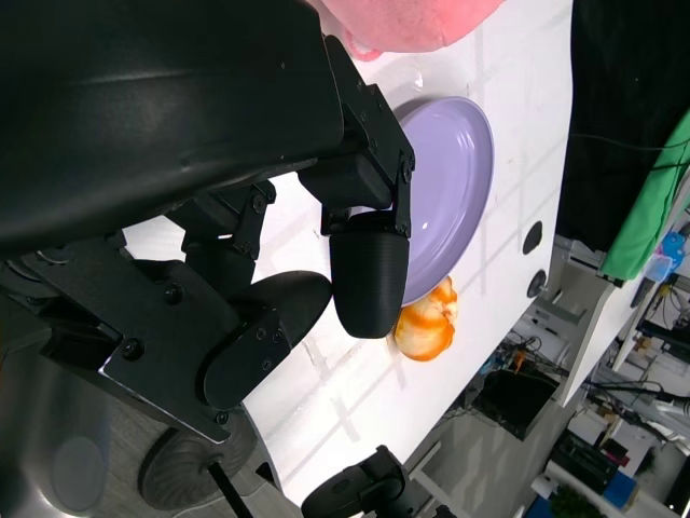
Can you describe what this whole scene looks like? A black robotic hand reaches over a white table holding a light purple plate, an orange and white bread-like item, and something soft and pink at the top edge. The view is tilted sideways, and beyond the table is a cluttered room with cables, equipment and a green cloth.
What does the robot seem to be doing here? It seems to be reaching for items on the table, perhaps to handle the plate or the bread-like item beside it.
From the camera, how far is the spot at (211, 311)? Report lengths in cm. Use a full sentence. Relative to the camera, the spot at (211, 311) sits at a depth of 9.5 centimeters.
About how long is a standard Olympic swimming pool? 50 metres
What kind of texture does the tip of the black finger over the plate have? Fine ridges
